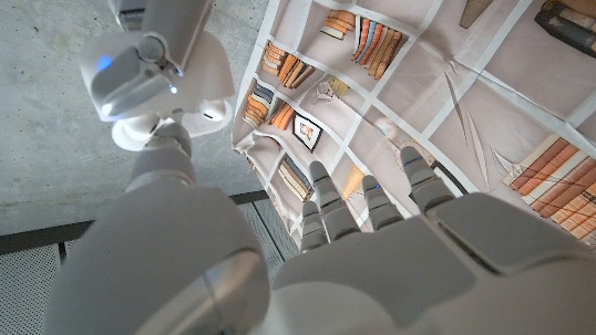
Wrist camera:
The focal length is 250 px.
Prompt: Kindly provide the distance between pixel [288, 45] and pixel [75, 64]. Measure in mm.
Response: Roughly 626 millimetres in a straight line.

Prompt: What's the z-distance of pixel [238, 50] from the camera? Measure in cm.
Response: 101.5 centimetres or so.

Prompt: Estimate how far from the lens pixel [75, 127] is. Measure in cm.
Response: Roughly 87.6 centimetres from the viewpoint.

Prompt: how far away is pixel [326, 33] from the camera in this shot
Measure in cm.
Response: 70.1 centimetres or so.

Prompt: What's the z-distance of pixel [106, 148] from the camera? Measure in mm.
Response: 986 millimetres, roughly.

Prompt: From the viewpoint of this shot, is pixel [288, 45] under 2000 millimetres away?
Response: Yes

